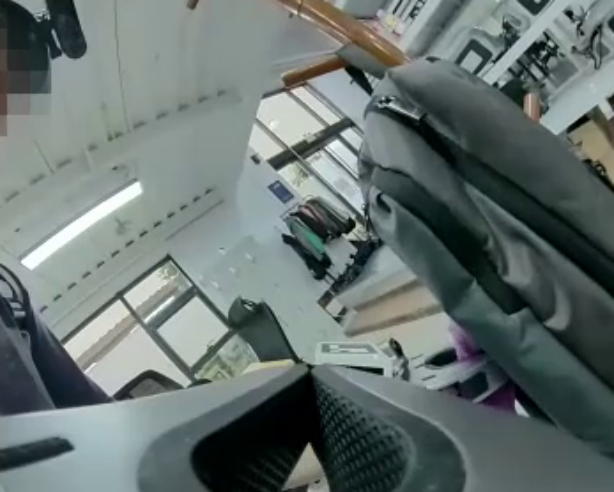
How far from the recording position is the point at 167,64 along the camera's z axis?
1.795m

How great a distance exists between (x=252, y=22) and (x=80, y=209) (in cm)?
246.7

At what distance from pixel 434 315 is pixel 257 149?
466.1 centimetres

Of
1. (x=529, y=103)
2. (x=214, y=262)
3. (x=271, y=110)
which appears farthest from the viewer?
(x=271, y=110)

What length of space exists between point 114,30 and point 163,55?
500 mm

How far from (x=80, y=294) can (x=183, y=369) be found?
1.760 m

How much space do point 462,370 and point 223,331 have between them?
4022 mm

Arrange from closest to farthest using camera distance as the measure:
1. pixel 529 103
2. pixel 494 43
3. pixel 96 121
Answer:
pixel 529 103, pixel 494 43, pixel 96 121

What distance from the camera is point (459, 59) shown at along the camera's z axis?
3.751 feet

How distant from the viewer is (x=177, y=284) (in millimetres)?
3816

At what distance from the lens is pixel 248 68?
244.5cm

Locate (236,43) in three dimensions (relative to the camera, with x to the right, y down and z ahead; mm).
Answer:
(-685, -1929, 2147)

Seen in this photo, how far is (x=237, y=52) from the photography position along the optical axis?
2262mm

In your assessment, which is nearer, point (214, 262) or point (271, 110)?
point (214, 262)

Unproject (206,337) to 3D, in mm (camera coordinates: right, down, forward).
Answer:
(-1474, 1333, 3685)

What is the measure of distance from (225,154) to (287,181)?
1.760 meters

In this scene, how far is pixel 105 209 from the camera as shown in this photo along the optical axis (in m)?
2.041

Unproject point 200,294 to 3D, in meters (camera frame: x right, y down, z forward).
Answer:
(-1.600, 0.735, 3.863)

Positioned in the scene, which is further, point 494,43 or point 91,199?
point 91,199

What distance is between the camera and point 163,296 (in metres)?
3.678

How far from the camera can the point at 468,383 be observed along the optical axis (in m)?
0.185

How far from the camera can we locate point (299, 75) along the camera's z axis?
26.7cm

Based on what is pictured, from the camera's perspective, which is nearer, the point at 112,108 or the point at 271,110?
the point at 112,108
